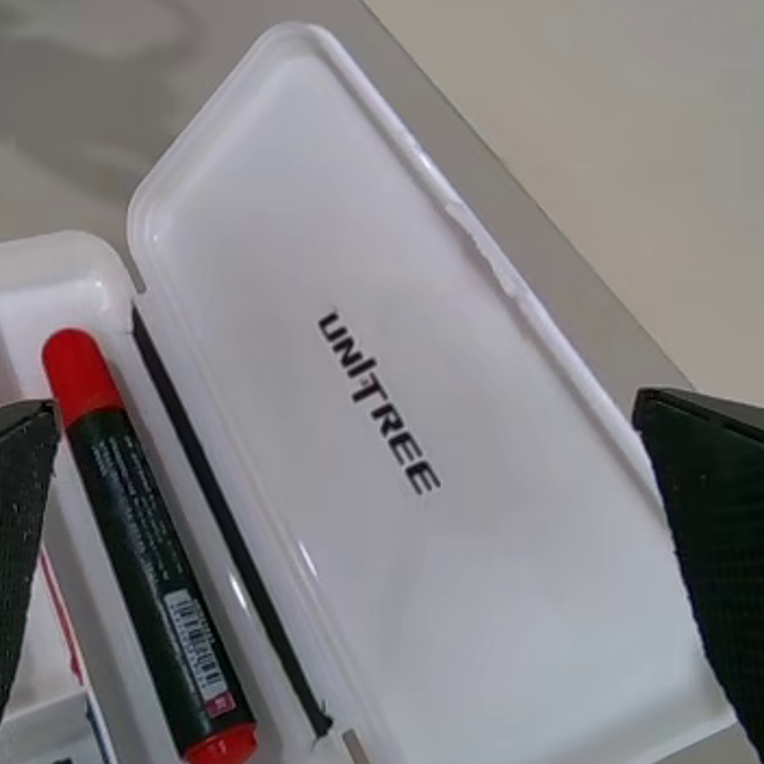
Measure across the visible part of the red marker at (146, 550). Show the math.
Real span ≈ 1.7 cm
Edge pixels: (112, 564), (177, 538)
Span in pixels = √((177 − 112)² + (564 − 538)²) = 70 px
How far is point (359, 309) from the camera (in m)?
0.21
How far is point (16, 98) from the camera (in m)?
0.33
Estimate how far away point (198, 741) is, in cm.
18.5
